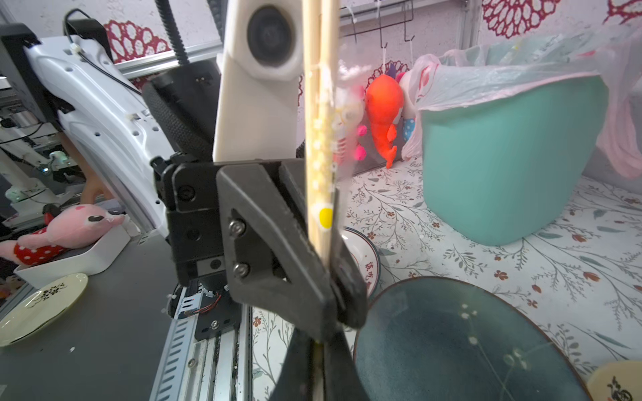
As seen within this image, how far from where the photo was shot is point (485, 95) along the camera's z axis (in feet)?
0.86

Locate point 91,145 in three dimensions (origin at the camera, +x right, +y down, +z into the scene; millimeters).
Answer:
(-300, -63, 295)

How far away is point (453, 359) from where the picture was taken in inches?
10.25

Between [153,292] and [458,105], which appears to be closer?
[458,105]

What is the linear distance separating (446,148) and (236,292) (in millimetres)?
370

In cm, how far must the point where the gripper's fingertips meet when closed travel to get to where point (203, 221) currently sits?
7.0

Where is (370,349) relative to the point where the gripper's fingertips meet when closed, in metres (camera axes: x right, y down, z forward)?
(0.064, 0.126, 0.181)

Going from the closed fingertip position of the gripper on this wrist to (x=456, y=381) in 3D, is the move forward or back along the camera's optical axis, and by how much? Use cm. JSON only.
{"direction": "forward", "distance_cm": 14.9}

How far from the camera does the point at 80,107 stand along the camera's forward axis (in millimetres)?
269

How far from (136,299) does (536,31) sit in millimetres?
1025

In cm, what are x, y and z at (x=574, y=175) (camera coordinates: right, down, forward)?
(37.4, -2.8, 32.6)

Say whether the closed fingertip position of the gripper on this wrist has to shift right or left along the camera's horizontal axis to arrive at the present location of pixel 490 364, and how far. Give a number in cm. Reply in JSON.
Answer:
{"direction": "right", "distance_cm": 19.1}

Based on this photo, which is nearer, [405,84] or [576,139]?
[576,139]

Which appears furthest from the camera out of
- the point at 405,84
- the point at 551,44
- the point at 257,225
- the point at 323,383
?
the point at 405,84

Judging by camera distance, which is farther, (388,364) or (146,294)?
(146,294)

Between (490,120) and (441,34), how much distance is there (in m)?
0.50

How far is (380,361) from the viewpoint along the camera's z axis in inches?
10.55

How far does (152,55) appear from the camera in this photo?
48.5cm

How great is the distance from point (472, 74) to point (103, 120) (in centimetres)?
44.1

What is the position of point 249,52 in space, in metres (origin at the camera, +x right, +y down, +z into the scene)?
(-0.027, -0.052, 0.087)

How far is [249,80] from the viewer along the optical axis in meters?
0.10

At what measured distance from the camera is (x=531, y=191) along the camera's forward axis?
0.32 m

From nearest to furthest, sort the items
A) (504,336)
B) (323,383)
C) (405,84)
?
(323,383)
(504,336)
(405,84)

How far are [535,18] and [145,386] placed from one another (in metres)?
0.98

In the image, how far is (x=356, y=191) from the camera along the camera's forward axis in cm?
60.0

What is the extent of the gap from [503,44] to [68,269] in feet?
3.31

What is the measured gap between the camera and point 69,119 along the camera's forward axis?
28.6 cm
